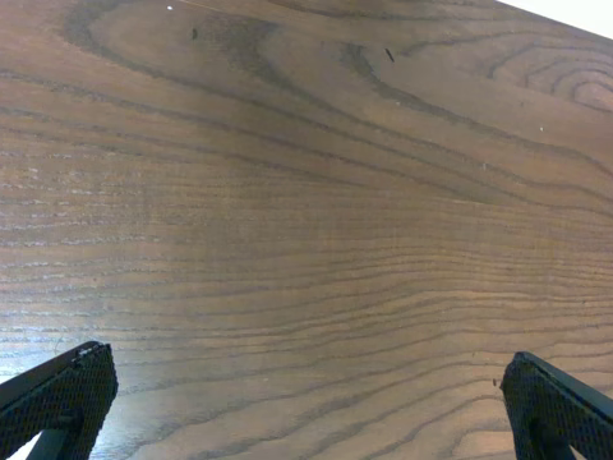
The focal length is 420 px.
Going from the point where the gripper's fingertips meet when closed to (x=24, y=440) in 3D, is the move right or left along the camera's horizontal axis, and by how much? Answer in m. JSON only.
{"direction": "left", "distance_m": 0.047}

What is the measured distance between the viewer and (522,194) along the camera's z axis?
335 millimetres

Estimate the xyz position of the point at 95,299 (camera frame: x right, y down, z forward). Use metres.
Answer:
(-0.120, 0.039, 0.234)

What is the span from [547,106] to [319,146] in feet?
0.688

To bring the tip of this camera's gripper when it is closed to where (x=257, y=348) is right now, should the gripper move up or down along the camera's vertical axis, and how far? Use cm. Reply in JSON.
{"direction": "down", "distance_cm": 4.1}

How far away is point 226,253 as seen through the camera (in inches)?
10.16

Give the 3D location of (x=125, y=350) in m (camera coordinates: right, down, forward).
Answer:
(-0.104, 0.070, 0.238)

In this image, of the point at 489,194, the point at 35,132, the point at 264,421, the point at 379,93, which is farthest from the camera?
the point at 489,194

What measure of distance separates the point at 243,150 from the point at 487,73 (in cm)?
20.7

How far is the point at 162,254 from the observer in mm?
246

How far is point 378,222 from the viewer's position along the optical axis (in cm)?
29.2

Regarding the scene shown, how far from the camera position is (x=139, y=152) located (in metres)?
0.242

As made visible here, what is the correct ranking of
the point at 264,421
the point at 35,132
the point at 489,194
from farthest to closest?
the point at 489,194, the point at 264,421, the point at 35,132

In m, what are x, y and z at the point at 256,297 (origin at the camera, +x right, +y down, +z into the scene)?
(-0.032, 0.043, 0.263)

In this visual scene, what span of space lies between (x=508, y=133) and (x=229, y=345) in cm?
26.9

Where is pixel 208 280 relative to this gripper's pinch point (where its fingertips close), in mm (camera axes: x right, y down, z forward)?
(-59, -4, 159)

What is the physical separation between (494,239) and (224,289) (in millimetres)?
213

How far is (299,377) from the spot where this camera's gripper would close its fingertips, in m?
0.188

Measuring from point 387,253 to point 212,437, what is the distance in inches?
6.49

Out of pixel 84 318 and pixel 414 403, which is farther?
pixel 414 403

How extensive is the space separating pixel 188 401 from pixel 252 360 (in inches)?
1.75

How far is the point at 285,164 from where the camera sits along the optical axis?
0.271 metres

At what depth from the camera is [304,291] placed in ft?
0.899

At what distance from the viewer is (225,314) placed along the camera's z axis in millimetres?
257

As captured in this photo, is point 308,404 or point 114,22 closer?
point 114,22

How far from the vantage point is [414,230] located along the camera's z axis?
30.2 cm

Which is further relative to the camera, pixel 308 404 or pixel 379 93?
pixel 379 93
